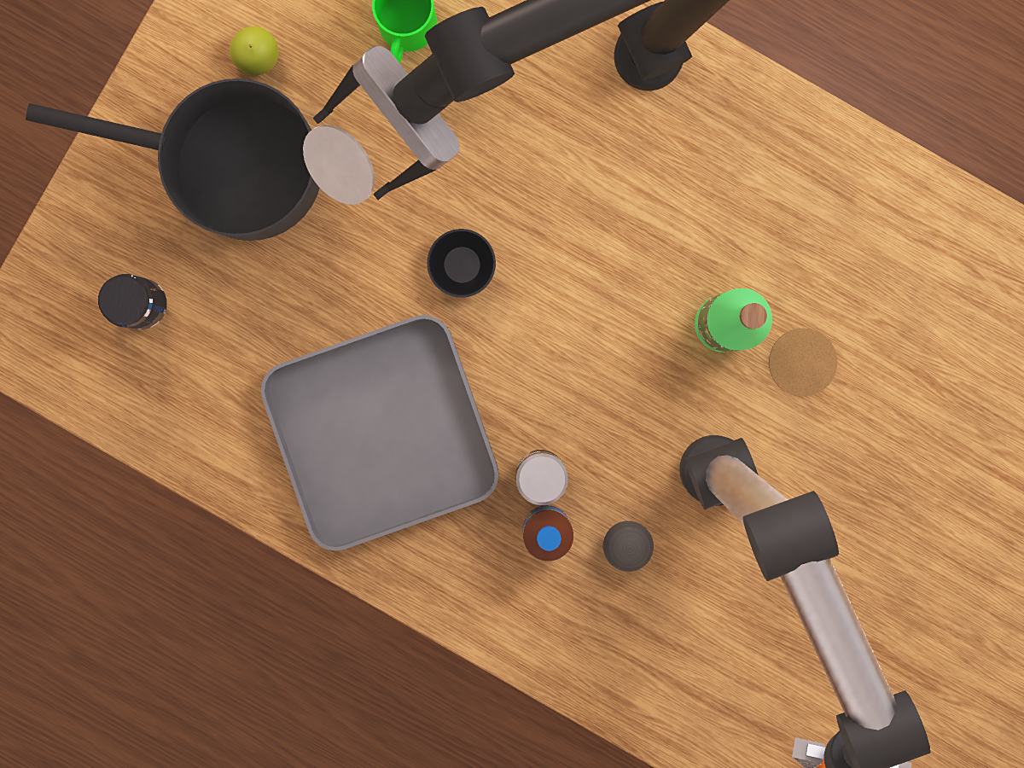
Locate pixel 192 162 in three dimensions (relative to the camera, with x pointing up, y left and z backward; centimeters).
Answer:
(29.5, 42.5, -234.0)

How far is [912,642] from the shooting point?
2.346m

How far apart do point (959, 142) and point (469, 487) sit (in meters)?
1.334

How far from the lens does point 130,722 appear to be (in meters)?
3.183

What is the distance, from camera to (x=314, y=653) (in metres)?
3.183

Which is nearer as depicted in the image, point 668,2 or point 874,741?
point 874,741

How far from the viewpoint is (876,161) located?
7.691ft

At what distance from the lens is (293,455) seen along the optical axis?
7.686 ft

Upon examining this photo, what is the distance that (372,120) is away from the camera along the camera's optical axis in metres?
2.344

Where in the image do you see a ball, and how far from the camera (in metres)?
(628, 546), 2.279 metres

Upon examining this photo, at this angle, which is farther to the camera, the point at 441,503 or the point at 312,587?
the point at 312,587

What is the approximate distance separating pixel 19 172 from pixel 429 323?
1.185m

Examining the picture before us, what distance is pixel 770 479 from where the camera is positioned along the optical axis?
2346 mm

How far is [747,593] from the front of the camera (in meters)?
2.346

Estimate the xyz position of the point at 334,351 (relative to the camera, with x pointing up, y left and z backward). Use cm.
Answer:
(4.4, 23.6, -234.2)

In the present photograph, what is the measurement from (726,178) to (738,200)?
33mm

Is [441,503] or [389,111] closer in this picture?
[389,111]

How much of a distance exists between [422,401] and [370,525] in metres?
0.179

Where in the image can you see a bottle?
(734, 321)
